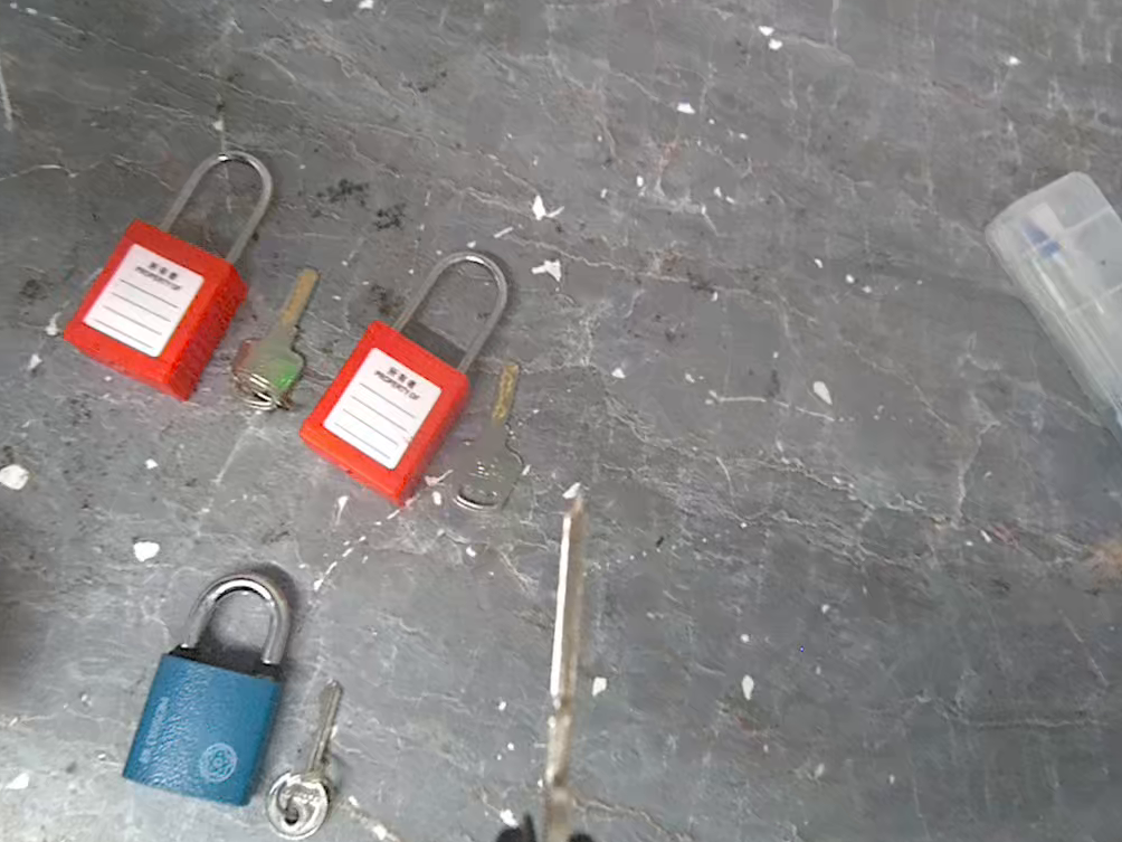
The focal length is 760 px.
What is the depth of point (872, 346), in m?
0.292
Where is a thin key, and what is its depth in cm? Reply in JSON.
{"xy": [497, 467], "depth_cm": 26.6}
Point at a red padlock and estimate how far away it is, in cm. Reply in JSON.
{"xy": [386, 412], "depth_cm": 24.9}
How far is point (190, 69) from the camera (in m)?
0.299
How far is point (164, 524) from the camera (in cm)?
25.4
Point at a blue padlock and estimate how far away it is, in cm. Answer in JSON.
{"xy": [200, 741], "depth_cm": 22.5}
